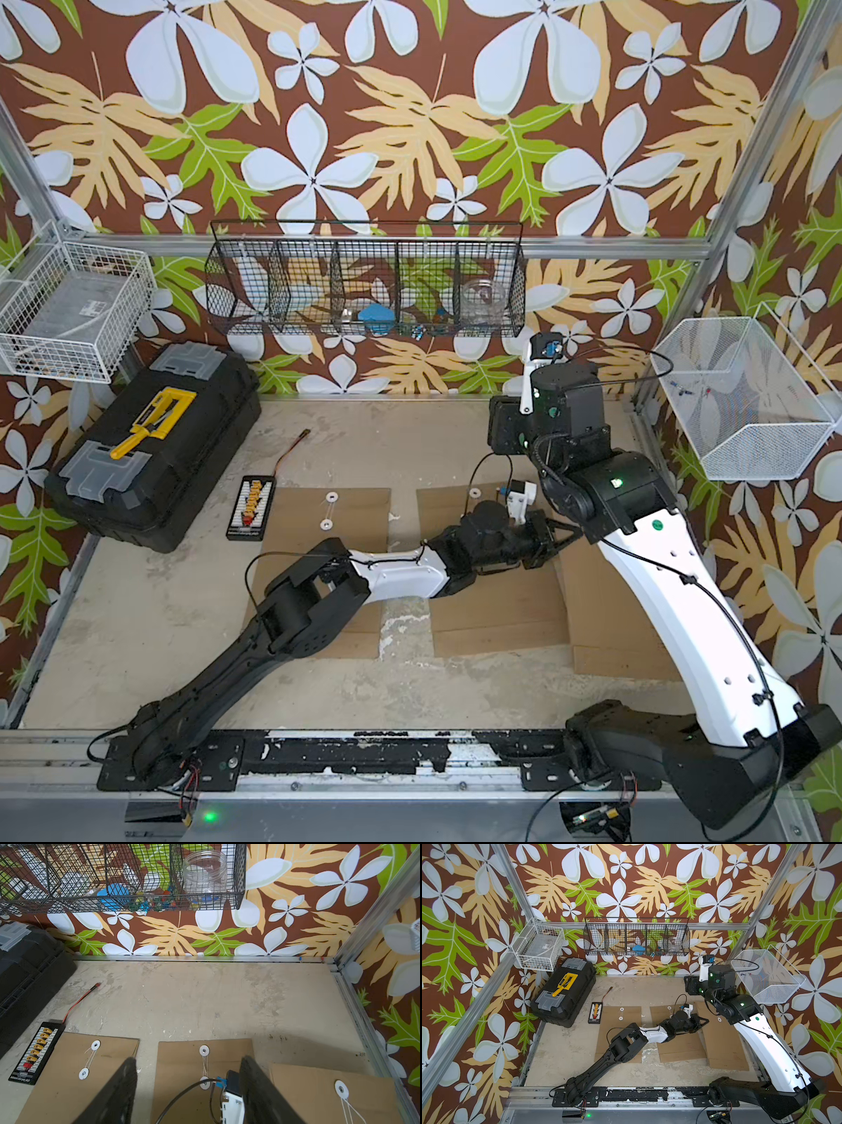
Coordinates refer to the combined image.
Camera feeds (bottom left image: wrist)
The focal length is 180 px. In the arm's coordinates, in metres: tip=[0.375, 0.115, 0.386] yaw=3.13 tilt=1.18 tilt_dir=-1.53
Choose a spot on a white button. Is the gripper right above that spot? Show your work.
White button: pixel (341, 1089)
Spot straight below the gripper: (208, 1115)
Offset right in the picture ≈ 0.218 m
Offset up in the picture ≈ 0.025 m
Picture right, in the arm's axes = (cos(yaw), sin(yaw)) = (cos(3.13), sin(3.13)) = (-1.000, 0.012)
Picture up, in the arm's axes = (-sin(yaw), cos(yaw)) = (-0.012, -1.000)
Move = offset right × picture right + offset up × picture up = 0.218 × (-1.000, 0.012) + 0.025 × (-0.012, -1.000) = (-0.218, -0.022) m
Goal = tip + move = (0.375, 0.115) + (-0.218, -0.022) = (0.157, 0.093) m
Distance to move = √((-0.218)² + (-0.022)²) = 0.219 m
Lined up (within 0.02 m)? 0.219 ≥ 0.02, so no
